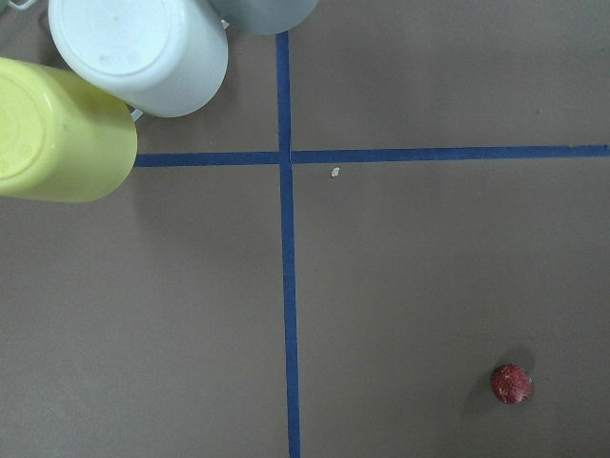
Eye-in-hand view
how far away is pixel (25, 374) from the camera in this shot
I'd estimate 35.0 cm.
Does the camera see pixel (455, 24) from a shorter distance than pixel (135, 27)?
no
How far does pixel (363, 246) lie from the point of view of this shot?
It's 35.9 cm away.
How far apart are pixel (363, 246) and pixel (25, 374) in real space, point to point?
They're about 28.8 cm apart.
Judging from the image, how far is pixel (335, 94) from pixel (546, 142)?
17.7 cm
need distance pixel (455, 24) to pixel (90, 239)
Straight line: 32.8 cm.
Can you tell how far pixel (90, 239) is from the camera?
Close to 34.2 cm.
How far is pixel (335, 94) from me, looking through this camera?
Looks like 34.3 cm.
